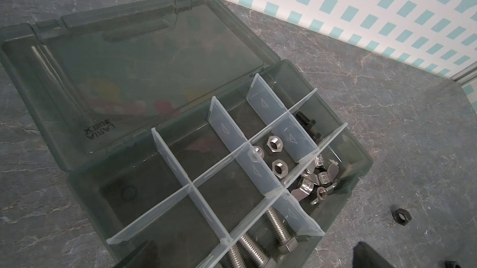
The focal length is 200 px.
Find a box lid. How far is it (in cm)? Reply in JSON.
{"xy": [108, 71], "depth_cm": 25.5}
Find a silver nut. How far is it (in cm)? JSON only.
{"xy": [273, 146], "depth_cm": 29.0}
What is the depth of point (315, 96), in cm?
29.8
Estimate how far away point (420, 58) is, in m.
0.579
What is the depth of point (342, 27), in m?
0.493
